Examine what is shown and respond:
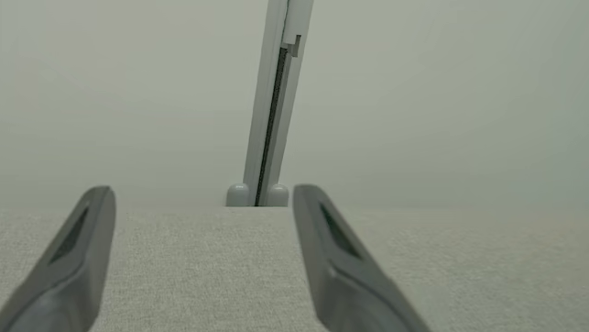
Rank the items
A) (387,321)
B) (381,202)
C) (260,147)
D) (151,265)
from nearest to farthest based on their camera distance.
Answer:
(387,321) < (151,265) < (260,147) < (381,202)

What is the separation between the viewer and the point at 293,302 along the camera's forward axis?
1.044 ft

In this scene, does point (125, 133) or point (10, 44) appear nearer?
point (10, 44)

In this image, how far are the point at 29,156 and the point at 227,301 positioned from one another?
1.673 ft

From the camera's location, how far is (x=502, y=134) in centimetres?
92.3

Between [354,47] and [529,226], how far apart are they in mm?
371

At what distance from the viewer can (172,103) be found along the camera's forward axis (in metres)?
0.690

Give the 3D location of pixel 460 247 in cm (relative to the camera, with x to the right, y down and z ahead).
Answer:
(15.6, 7.8, 46.0)

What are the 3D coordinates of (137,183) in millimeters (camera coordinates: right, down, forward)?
(-262, 31, 725)

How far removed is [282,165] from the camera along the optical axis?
2.635 ft

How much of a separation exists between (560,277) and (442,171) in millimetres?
486

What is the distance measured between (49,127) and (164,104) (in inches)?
7.16

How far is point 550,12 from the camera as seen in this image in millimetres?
847

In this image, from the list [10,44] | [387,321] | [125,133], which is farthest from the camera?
[125,133]

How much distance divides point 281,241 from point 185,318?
136mm

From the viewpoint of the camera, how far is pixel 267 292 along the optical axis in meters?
0.325

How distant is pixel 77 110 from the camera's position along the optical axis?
25.30 inches

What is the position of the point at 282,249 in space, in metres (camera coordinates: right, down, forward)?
(-0.011, 0.072, 0.387)

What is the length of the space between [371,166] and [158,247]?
0.567 m

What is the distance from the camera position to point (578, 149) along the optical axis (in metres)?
1.001

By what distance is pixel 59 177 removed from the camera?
0.674 metres

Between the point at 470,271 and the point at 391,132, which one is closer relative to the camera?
the point at 470,271

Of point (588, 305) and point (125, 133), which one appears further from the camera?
point (125, 133)
